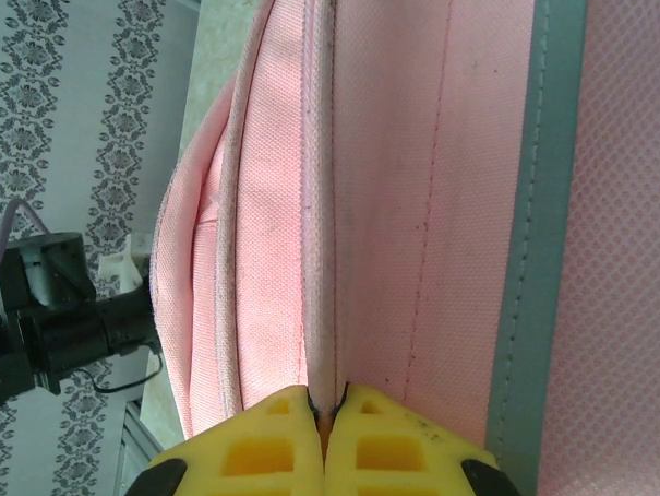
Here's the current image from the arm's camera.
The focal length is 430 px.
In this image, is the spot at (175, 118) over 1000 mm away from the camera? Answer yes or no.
no
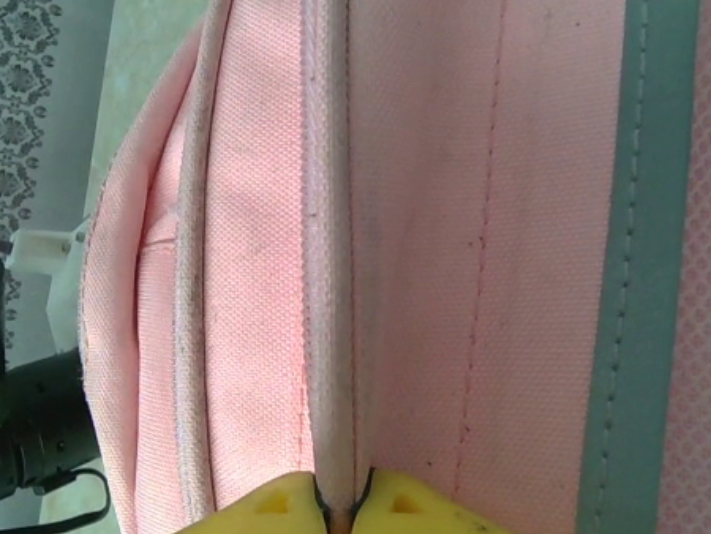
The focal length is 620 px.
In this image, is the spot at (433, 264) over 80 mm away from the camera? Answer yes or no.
yes
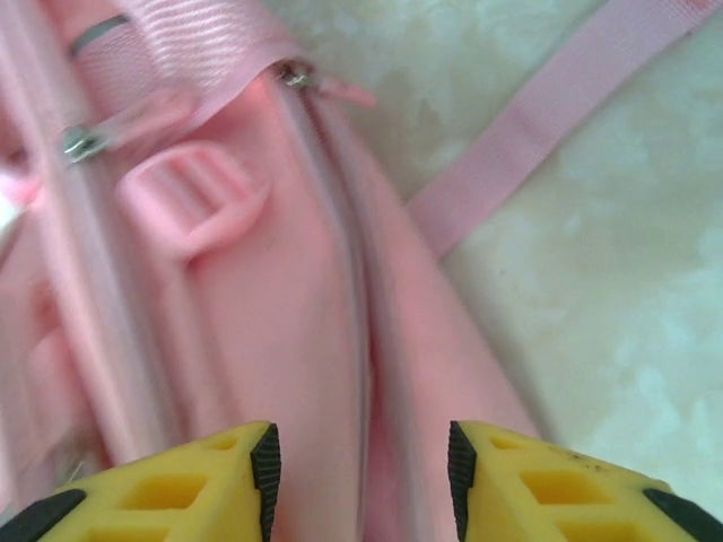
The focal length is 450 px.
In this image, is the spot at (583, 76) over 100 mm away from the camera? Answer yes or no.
yes
